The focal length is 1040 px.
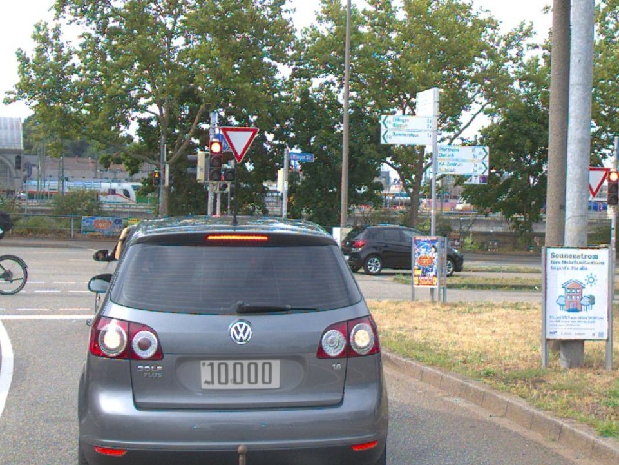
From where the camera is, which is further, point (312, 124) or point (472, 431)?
point (312, 124)

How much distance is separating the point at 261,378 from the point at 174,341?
52cm

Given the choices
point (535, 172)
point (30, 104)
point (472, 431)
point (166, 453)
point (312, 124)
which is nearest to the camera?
point (166, 453)

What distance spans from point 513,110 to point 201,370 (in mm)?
46238

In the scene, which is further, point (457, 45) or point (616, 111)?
point (616, 111)

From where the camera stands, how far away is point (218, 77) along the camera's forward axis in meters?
43.6

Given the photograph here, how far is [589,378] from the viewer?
9408 millimetres

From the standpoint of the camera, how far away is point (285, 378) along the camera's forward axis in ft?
17.7

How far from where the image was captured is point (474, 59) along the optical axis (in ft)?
148

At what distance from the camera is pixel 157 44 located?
4228 centimetres

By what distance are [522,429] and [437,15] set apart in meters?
38.4

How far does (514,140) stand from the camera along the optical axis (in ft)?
163

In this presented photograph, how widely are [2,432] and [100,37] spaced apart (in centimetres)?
3658

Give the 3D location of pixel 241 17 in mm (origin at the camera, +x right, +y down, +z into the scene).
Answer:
(-2674, -8142, 41280)

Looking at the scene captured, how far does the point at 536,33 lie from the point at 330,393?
150 ft

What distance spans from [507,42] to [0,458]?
148ft

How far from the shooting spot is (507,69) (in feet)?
163

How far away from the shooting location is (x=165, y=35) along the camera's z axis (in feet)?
145

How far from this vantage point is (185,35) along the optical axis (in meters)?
45.0

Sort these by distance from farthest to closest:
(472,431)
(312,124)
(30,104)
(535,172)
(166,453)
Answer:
1. (535,172)
2. (312,124)
3. (30,104)
4. (472,431)
5. (166,453)

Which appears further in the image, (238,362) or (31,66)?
(31,66)

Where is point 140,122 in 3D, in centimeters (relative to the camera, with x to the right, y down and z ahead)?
(-743, -460, 4587)

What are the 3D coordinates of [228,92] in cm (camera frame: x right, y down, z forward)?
(-335, -552, 4320)
